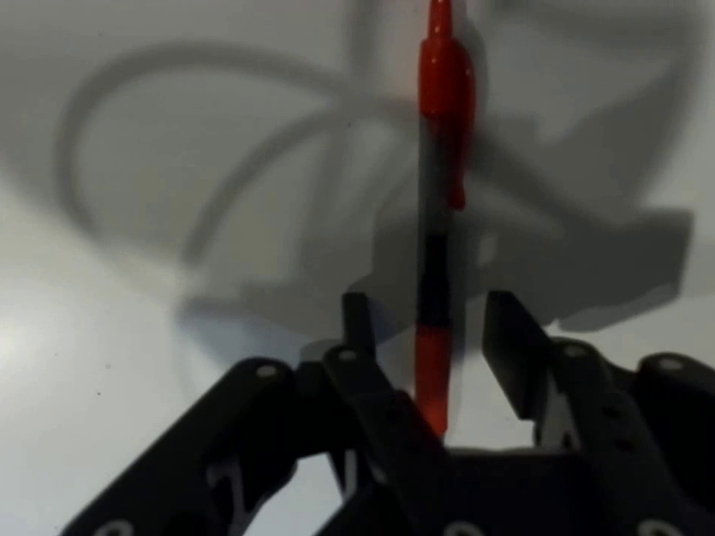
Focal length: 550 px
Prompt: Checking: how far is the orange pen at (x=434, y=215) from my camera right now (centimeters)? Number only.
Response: 16.2

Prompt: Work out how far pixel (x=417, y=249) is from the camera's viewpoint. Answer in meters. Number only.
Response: 0.169

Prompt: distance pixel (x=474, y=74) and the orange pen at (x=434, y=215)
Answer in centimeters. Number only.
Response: 4.0

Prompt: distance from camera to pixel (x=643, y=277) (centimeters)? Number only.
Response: 17.7

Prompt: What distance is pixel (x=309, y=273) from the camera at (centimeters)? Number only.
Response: 17.0

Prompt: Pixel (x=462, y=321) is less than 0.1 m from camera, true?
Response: no

